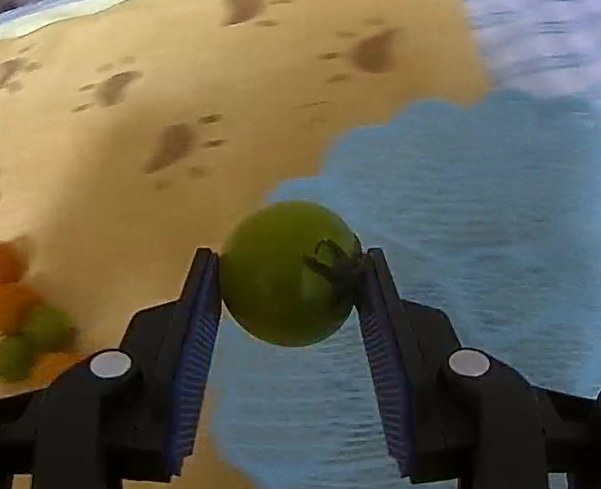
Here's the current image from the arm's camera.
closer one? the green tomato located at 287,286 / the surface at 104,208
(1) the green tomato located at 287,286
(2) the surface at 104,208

1

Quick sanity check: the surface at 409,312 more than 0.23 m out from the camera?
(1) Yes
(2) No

2

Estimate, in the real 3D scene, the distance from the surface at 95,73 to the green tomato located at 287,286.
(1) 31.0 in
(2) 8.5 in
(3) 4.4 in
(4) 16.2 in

4

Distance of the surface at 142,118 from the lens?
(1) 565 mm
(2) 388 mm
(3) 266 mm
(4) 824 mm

2

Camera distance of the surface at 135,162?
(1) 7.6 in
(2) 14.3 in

2

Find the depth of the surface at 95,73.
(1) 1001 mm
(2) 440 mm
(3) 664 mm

2

